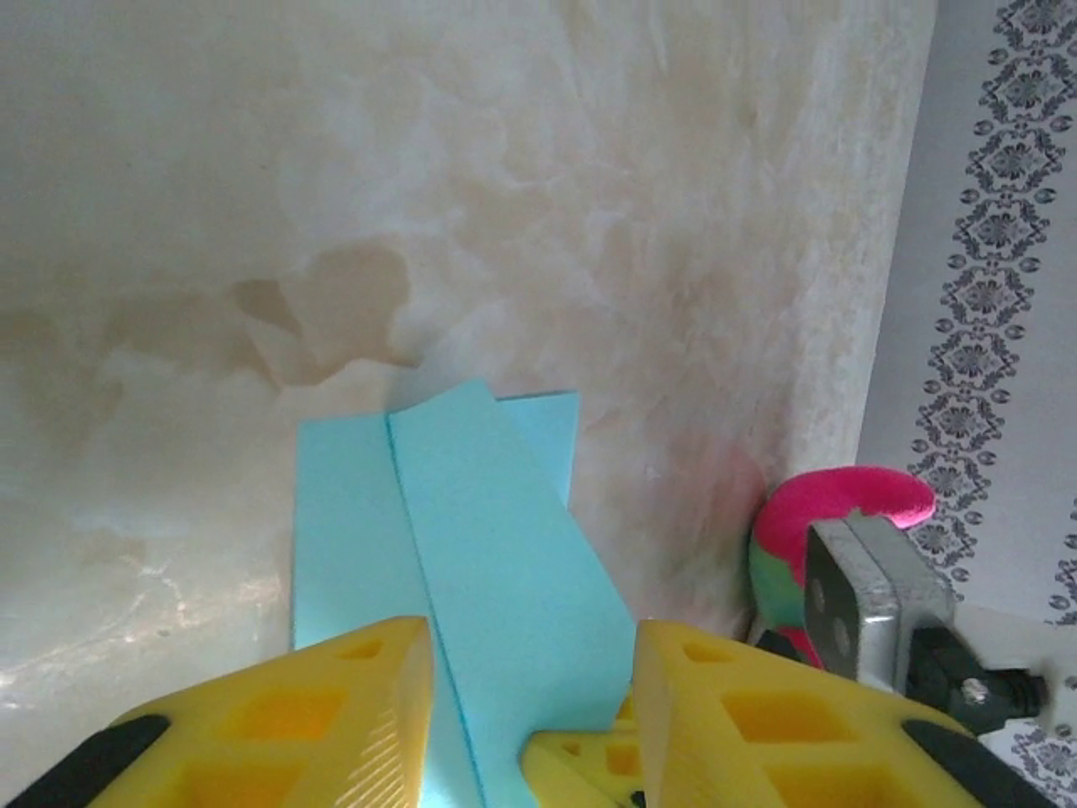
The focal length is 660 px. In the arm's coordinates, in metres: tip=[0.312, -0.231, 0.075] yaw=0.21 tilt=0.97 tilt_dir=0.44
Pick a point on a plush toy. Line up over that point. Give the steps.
Plush toy: at (810, 497)
Going straight down, the gripper lands at: (277, 539)
Error right in the image: about 0.298 m
Error up in the image: about -0.083 m (measured in the arm's xy plane; from this camera angle, the point appears above the landing spot)
Image right, in the arm's axes = (cos(yaw), sin(yaw)) = (cos(0.21), sin(0.21)) = (0.978, 0.208)
Image up, in the arm's axes = (-sin(yaw), cos(yaw)) = (-0.208, 0.978)
Move = error right * image right + error up * image up = 0.298 * (0.978, 0.208) + (-0.083) * (-0.208, 0.978) = (0.309, -0.019) m
New position = tip + move = (0.312, -0.231) + (0.309, -0.019) = (0.621, -0.250) m
Distance to move = sqrt(0.309^2 + (-0.019)^2) = 0.310 m
Lined up before moving (within 0.02 m)? 0.310 >= 0.02, so no
